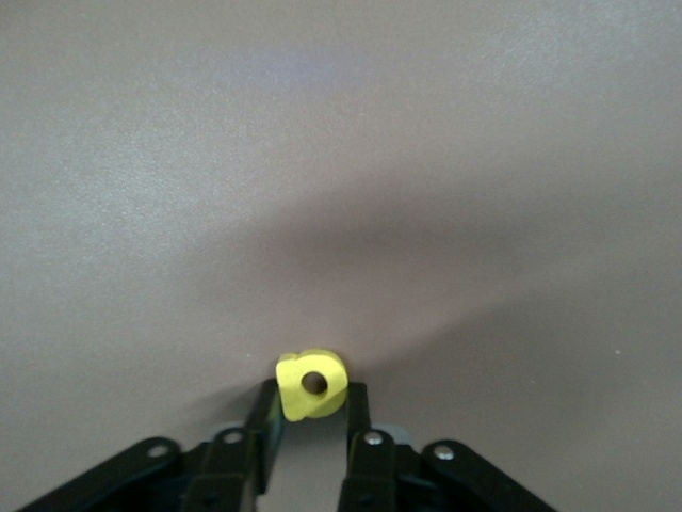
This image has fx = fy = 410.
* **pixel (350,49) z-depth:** 14.6 centimeters
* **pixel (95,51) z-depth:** 14.1 centimeters
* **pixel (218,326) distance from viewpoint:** 15.4 centimeters
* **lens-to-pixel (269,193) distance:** 15.0 centimeters
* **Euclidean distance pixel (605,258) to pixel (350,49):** 12.6 centimeters
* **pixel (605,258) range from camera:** 16.0 centimeters
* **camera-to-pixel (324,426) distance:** 16.1 centimeters
